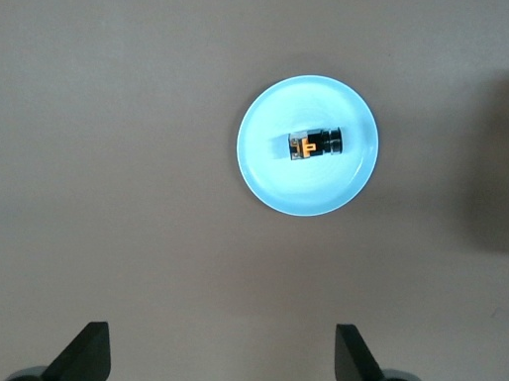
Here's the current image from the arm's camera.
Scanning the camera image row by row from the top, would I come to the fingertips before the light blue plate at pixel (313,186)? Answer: No.
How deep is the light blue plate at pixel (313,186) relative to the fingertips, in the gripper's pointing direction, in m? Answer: 0.374 m.
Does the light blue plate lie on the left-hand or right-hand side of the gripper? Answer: Right.
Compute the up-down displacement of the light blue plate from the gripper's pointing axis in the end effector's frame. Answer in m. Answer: 0.049 m up.
